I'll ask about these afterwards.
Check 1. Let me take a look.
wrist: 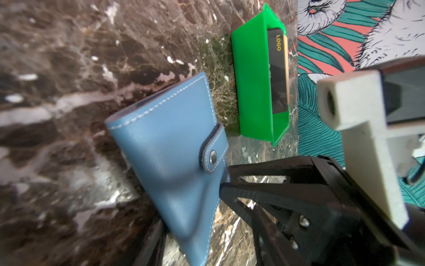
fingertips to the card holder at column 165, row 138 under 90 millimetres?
yes
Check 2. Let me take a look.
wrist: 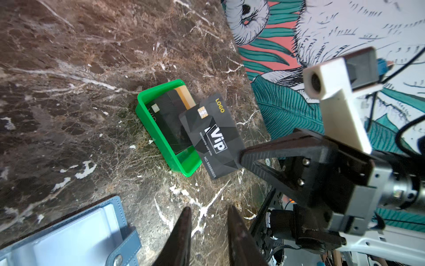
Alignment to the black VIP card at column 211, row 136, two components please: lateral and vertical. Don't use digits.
right: six millimetres, up: three millimetres
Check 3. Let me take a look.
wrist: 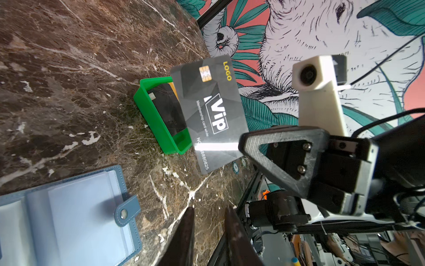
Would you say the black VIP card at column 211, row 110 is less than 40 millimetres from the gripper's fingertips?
no
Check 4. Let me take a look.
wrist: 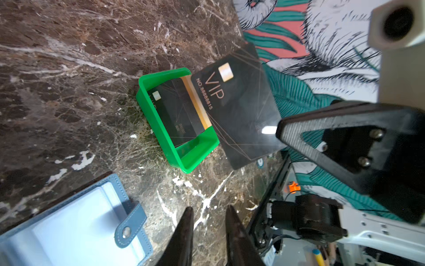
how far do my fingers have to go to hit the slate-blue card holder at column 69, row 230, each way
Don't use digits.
left: one hundred twenty-seven millimetres, down: fifty-three millimetres, forward: twenty-four millimetres
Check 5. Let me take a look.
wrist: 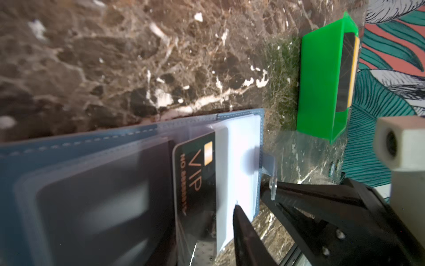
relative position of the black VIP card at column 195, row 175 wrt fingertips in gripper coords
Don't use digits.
left: six millimetres, up: twenty-eight millimetres, forward: three millimetres
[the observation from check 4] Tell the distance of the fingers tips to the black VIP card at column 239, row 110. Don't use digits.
seventy-five millimetres
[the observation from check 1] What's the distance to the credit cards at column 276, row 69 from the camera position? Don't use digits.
one hundred seventy-one millimetres
